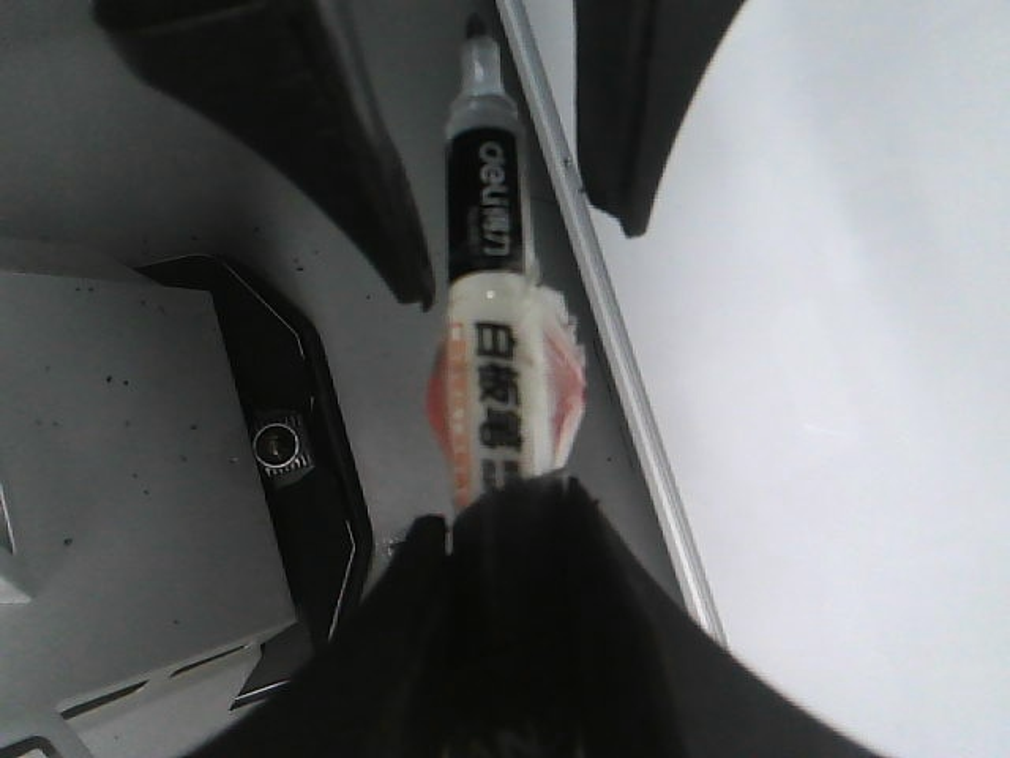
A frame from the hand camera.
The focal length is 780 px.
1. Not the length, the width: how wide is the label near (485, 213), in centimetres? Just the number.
1.2
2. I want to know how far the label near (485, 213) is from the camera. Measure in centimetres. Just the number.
13.2
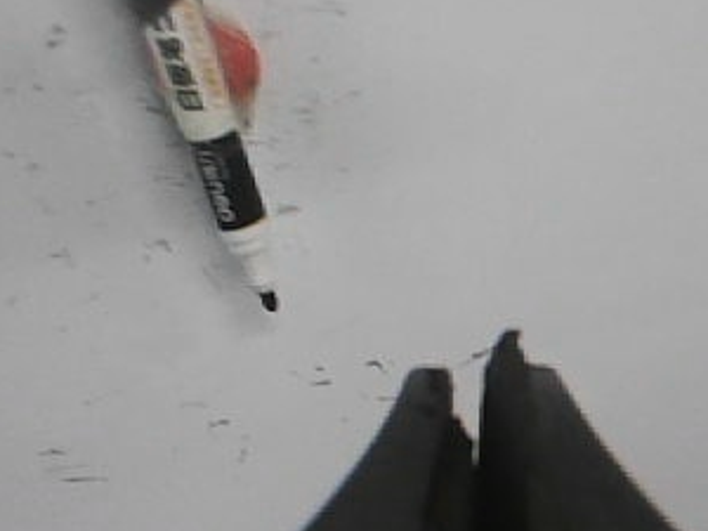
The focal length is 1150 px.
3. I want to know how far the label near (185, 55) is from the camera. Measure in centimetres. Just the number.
30.7
